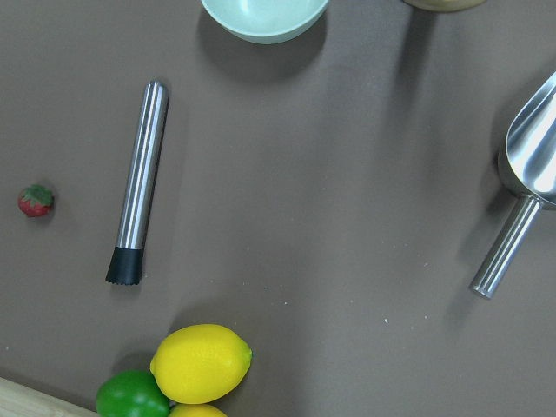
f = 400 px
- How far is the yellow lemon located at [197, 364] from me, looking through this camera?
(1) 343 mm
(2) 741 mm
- (1)
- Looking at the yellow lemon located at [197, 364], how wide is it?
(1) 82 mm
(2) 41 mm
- (1)
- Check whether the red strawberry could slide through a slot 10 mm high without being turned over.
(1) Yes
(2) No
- (2)
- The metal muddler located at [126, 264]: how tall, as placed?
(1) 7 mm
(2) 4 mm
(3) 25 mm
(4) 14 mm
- (3)
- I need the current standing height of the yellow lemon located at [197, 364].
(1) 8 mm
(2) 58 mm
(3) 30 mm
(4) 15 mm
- (2)
